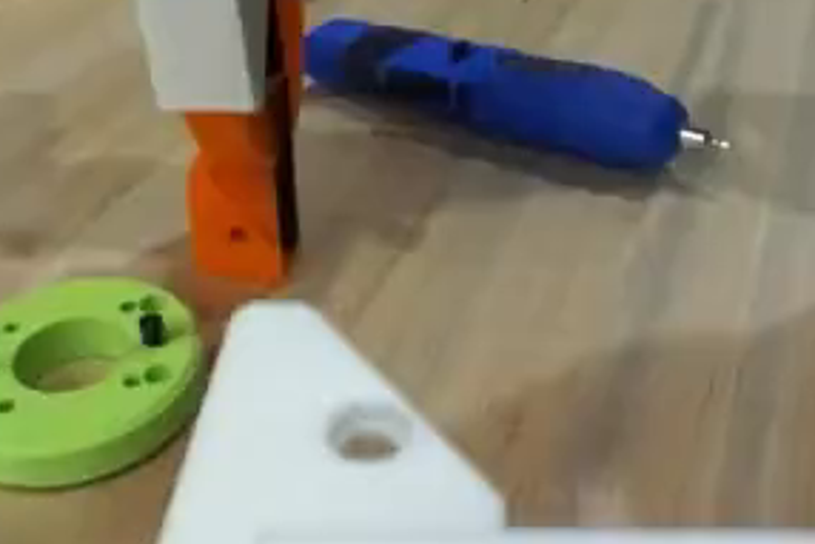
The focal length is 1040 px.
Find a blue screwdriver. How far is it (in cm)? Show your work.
Position in the image: (577, 109)
Endpoints: (505, 137), (526, 54)
Size in pixels = sqrt((526 - 505)**2 + (137 - 54)**2) = 86 px
Physical size ~ 4.2 cm
Depth = focal length * physical size / size in pixels = 1040 * 4.2 / 86 = 50.8 cm
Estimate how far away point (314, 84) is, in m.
0.567
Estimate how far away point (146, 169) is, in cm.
49.5
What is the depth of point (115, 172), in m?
0.491
